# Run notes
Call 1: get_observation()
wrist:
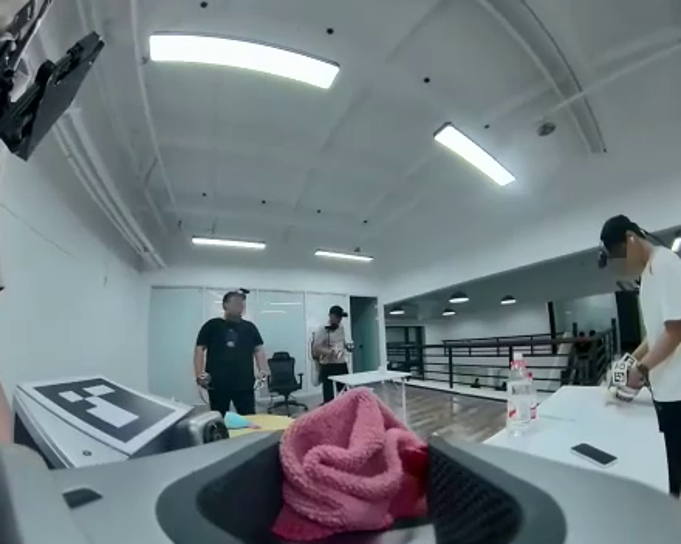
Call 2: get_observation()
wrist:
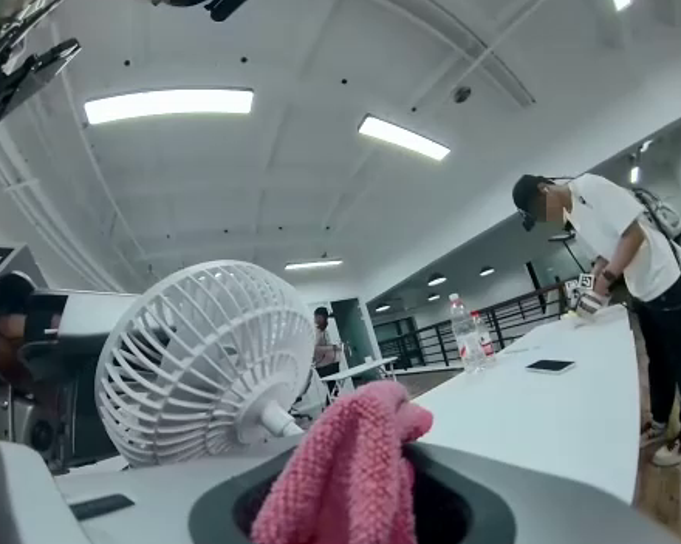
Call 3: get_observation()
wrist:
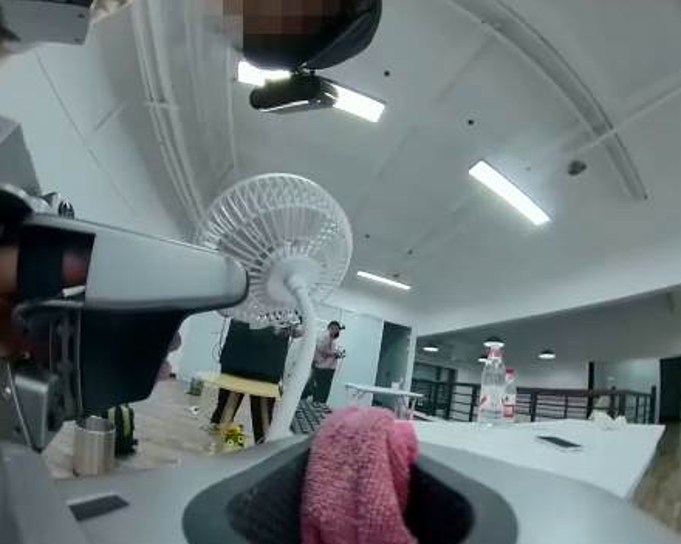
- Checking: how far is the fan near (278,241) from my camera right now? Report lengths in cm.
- 17cm.
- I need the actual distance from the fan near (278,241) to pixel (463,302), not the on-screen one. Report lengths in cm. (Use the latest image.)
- 491cm.
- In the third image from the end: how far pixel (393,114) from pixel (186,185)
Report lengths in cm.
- 314cm.
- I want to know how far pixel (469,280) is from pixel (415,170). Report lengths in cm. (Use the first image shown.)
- 202cm.
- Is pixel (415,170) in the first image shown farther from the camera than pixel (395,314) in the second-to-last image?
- No.
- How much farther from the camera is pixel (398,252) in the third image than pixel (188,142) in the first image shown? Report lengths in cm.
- 242cm.
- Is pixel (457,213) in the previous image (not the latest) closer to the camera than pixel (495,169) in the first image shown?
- No.
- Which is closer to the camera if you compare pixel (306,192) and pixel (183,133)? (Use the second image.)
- Pixel (183,133).
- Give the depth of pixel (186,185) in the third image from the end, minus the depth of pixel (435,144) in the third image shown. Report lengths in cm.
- 72cm.
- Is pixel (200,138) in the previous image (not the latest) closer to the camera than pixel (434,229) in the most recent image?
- Yes.
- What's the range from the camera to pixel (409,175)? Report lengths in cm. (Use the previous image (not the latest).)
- 388cm.
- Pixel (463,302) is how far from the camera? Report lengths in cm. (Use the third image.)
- 433cm.
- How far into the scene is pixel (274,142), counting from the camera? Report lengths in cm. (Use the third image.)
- 311cm.
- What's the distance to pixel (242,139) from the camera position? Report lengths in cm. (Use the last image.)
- 309cm.
